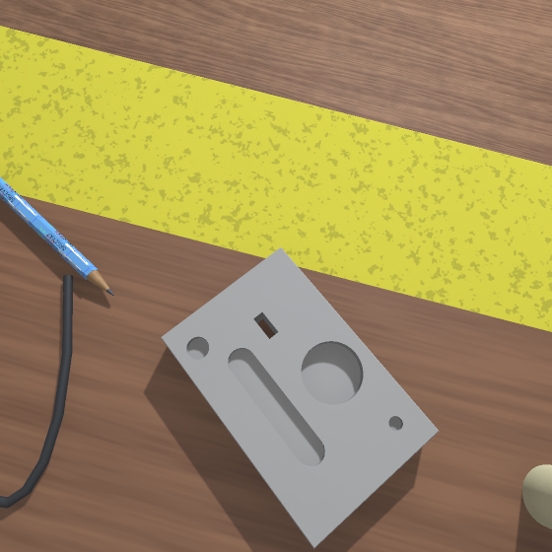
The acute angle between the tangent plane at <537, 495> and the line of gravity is 0°.
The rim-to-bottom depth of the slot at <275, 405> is 0.4 cm.
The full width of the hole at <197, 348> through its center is 1.4 cm.
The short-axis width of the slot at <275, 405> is 1.7 cm.
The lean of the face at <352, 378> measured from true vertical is 90°.
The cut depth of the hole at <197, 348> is 0.5 cm.
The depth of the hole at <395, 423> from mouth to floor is 0.4 cm.
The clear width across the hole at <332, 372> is 3.7 cm.
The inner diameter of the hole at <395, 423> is 0.8 cm.
